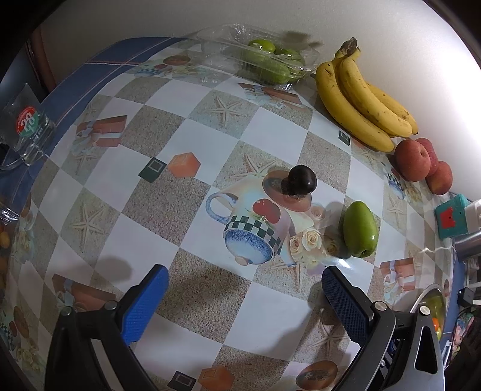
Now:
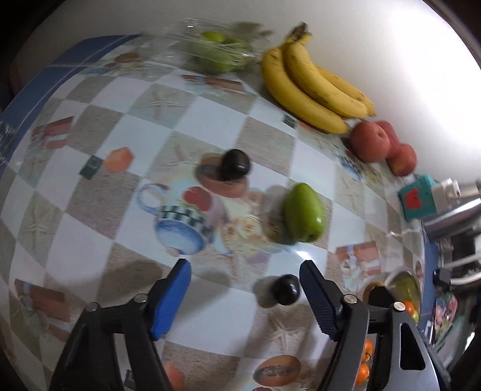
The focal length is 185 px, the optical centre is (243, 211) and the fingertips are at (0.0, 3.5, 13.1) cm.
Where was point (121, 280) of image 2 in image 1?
[185, 285]
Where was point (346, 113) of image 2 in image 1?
[394, 132]
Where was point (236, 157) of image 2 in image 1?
[305, 174]
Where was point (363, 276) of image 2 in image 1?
[400, 291]
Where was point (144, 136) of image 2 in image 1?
[209, 143]
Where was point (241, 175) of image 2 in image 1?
[309, 191]
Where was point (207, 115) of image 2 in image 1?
[271, 127]
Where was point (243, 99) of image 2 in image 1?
[301, 113]
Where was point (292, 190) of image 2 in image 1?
[349, 207]
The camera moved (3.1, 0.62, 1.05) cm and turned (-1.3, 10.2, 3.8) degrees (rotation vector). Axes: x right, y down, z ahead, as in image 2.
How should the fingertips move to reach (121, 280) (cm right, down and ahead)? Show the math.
Match in image 1: (185, 285)
Lens distortion: too large to triangulate
Depth by eye ≈ 11.7 cm
Right of the camera ≈ -9.8 cm
Down from the camera ≈ 5.5 cm
From the fingertips = (right, down, depth) - fingertips = (-9.8, 5.5, 11.7) - (0.0, 3.5, 13.1) = (-9.8, 2.0, -1.4) cm
Would closing now pinch that exact spot? no
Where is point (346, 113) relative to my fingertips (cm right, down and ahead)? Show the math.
Match in image 1: (394, 132)
Lens distortion: too large to triangulate
Depth by eye ≈ 21.4 cm
Right of the camera ≈ 15.2 cm
Down from the camera ≈ -14.6 cm
From the fingertips = (right, down, depth) - fingertips = (15.2, -14.6, 21.4) - (0.0, 3.5, 13.1) = (15.2, -18.1, 8.3) cm
Would closing now pinch that exact spot? no
